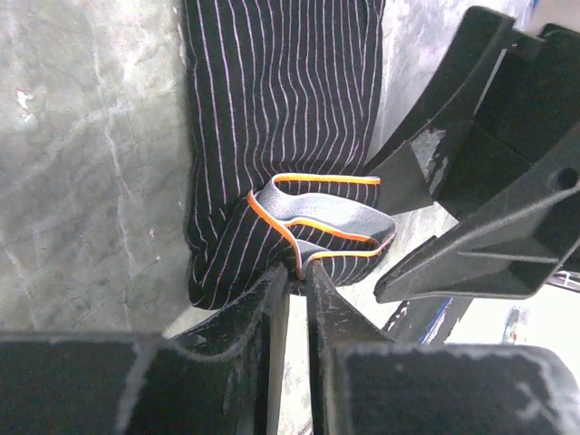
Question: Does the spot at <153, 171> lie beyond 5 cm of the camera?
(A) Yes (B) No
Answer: A

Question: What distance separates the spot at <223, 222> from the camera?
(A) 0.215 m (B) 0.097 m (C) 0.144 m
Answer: C

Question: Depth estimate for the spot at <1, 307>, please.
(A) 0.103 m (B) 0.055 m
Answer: A

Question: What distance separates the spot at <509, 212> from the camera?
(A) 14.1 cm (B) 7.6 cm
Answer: A

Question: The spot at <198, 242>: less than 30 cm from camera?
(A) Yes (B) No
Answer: A

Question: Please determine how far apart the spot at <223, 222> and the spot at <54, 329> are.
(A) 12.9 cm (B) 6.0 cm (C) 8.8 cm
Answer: B

